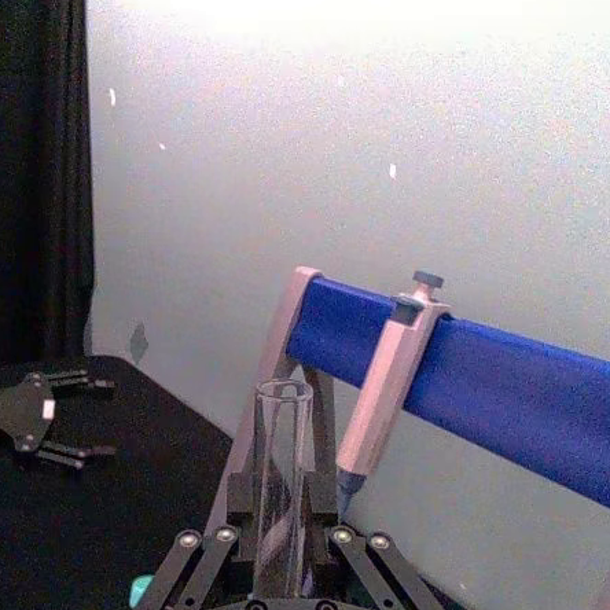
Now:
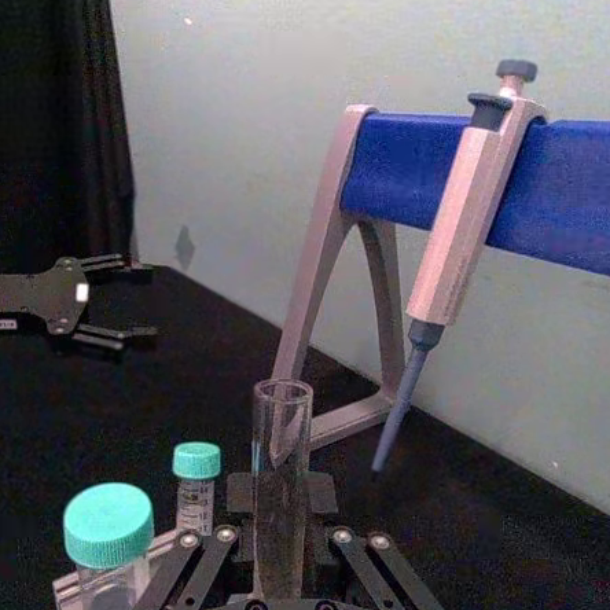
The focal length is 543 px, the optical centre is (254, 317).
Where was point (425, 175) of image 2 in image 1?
[357, 340]
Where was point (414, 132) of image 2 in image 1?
[350, 302]
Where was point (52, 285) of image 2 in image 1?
[21, 400]
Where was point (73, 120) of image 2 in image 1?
[41, 213]
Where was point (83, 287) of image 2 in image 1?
[49, 404]
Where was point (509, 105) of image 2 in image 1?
[421, 308]
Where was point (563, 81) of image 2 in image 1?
[471, 264]
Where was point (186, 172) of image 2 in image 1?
[146, 274]
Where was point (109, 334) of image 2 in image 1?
[70, 452]
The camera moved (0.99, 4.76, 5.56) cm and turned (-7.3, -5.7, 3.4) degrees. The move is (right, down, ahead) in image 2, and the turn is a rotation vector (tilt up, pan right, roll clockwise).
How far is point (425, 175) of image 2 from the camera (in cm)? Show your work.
Same point in image 1: (357, 340)
Lens distortion: small
Without the rotation = (357, 340) rotated by (7.3, 5.7, -3.4) degrees = (414, 262)
Parallax in y = 262 - 175 = 87 px
Pixels from centre = 262 - 317 = -55 px
Depth = (focal length * move down - pixels from centre * move ahead) / parallax = (543 * 4.76 - (-55) * 5.56) / 87 = (2584.68 - (-305.8)) / 87 = 2890.48 / 87 = 33.2 cm
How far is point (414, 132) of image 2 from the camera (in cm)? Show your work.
Same point in image 1: (350, 302)
Lens distortion: small
Without the rotation = (350, 302) rotated by (7.3, 5.7, -3.4) degrees = (405, 223)
Parallax in y = 223 - 132 = 91 px
Pixels from centre = 223 - 317 = -94 px
Depth = (focal length * move down - pixels from centre * move ahead) / parallax = (543 * 4.76 - (-94) * 5.56) / 91 = (2584.68 - (-522.64)) / 91 = 3107.32 / 91 = 34.1 cm
